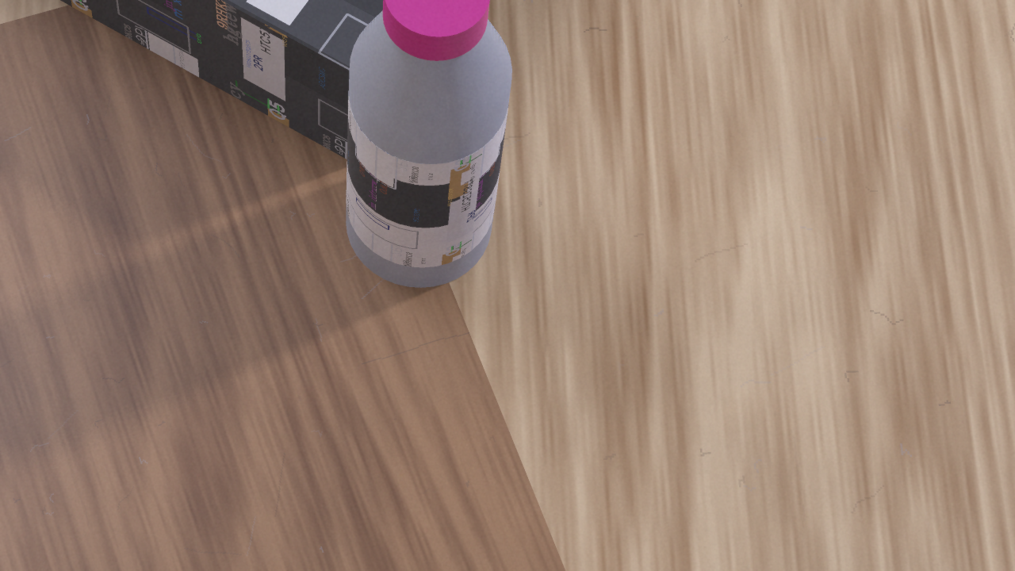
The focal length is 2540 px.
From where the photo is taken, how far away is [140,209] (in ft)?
2.742

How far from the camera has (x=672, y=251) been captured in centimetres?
84.3

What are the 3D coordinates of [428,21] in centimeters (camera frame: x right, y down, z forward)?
(-2.2, -7.3, 70.9)

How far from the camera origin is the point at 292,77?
0.821m

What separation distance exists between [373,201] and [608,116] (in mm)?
112

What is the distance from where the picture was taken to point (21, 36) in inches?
33.90

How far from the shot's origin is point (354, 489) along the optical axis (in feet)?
2.618

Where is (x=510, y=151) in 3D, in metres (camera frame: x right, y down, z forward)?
(0.001, -0.045, 0.855)

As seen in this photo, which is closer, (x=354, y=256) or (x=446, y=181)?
(x=446, y=181)

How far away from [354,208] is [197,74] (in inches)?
3.43

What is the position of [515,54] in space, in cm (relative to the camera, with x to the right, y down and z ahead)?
(0.3, -7.9, 87.2)

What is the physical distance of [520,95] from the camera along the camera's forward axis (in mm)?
865

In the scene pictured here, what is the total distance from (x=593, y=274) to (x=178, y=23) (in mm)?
159

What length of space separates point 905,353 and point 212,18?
0.819 ft

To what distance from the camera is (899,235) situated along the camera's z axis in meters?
0.851

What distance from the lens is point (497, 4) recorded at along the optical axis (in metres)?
0.880

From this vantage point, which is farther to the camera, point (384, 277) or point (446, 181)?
point (384, 277)

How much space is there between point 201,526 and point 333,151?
0.139 meters

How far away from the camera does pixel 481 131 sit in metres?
0.748

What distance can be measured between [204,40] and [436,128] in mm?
127
